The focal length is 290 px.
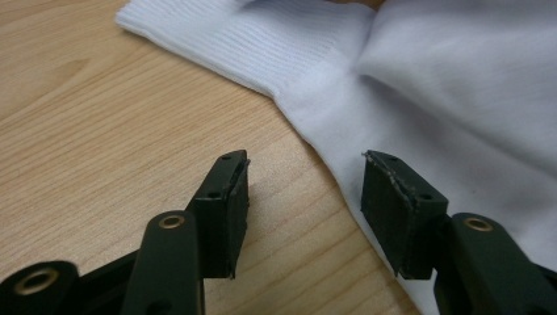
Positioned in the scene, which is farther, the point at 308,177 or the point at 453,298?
the point at 308,177

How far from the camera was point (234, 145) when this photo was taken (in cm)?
12.1

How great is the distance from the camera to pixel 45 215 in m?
0.11

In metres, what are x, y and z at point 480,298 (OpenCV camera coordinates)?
(0.035, 0.025, 0.050)

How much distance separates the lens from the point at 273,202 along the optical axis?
11.0 cm

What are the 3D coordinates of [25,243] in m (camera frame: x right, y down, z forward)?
(-0.091, 0.031, 0.101)

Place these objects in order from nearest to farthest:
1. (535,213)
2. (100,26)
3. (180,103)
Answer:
(535,213) → (180,103) → (100,26)

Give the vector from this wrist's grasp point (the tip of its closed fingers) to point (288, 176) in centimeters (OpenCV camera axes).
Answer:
(-0.6, 0.0, 0.1)

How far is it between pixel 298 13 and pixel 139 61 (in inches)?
3.36

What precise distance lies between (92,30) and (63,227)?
0.356 ft

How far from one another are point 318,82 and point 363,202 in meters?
0.06

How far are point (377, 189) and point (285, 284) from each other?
0.04 m

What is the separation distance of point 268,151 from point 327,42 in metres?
0.07

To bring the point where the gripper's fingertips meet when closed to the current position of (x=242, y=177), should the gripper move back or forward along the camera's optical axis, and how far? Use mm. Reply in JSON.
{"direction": "back", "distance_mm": 30}

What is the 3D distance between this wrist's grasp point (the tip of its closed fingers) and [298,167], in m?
0.005

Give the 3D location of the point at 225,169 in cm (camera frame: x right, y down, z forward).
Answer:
(-1.5, 0.3, 8.1)

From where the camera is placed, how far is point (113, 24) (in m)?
0.16

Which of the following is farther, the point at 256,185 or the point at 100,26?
the point at 100,26

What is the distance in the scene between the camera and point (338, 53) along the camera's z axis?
0.454ft

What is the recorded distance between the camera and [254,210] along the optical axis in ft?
0.35

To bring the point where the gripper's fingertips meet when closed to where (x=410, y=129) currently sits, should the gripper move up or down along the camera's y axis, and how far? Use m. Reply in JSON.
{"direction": "up", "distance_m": 0.018}

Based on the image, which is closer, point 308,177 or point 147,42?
point 308,177

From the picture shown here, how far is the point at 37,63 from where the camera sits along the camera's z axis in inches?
5.57

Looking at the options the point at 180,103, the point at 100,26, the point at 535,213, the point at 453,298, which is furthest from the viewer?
the point at 100,26

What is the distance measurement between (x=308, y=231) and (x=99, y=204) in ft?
0.26

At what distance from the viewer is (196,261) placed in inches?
2.14

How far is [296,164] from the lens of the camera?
0.12 metres
